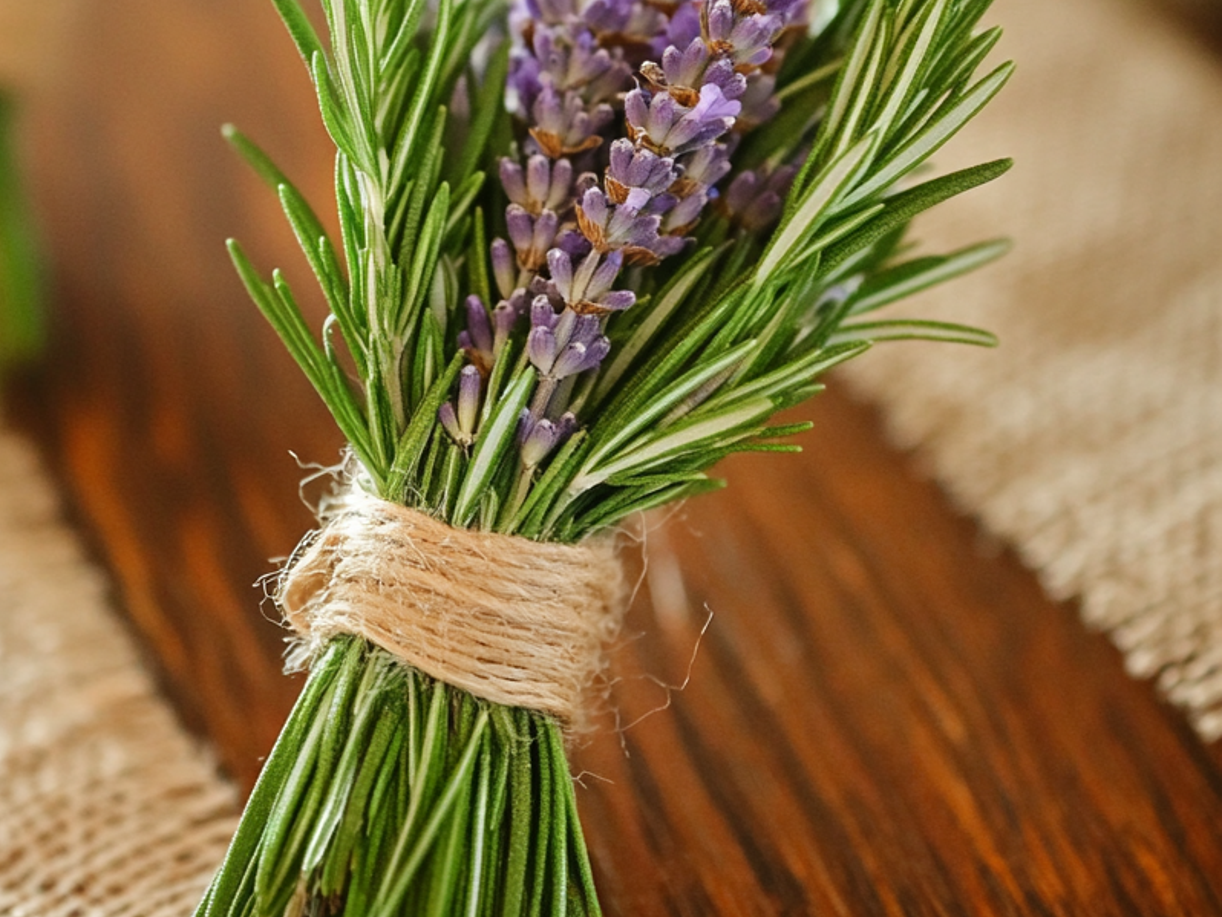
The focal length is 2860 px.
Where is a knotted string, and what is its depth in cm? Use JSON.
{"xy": [461, 600], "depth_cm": 33.6}
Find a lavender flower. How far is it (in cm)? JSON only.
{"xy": [645, 78], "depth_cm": 33.5}
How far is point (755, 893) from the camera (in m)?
0.383
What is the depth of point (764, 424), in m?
0.339
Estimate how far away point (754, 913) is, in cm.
38.0
